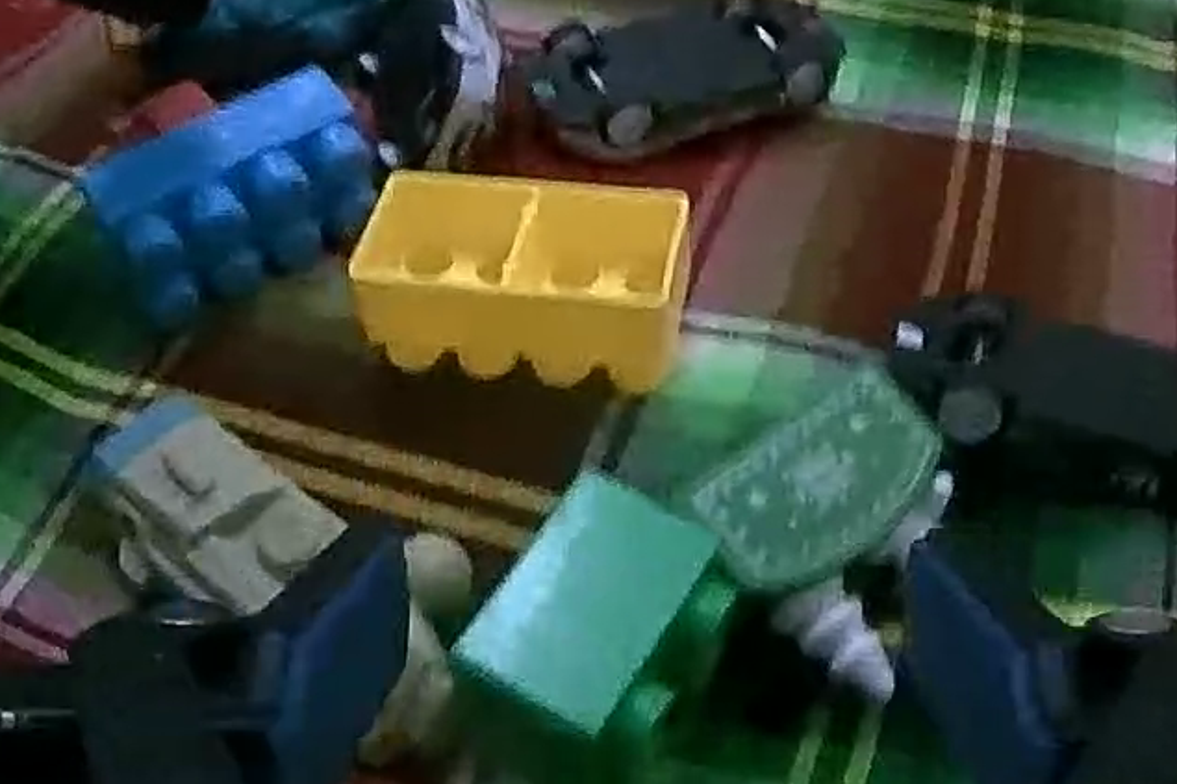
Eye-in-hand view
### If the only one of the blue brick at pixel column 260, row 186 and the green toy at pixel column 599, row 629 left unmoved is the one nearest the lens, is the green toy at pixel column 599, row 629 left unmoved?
Yes.

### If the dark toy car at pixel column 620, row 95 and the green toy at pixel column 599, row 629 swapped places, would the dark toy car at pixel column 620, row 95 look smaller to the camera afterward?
No.

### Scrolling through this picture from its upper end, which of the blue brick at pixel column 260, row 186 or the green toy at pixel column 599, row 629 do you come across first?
The blue brick.

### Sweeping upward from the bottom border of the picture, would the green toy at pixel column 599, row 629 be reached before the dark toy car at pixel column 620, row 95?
Yes.

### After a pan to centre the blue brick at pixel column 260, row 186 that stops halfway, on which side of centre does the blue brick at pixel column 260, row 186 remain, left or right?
Left.

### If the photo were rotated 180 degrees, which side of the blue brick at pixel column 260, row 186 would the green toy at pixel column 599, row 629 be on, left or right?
Left.

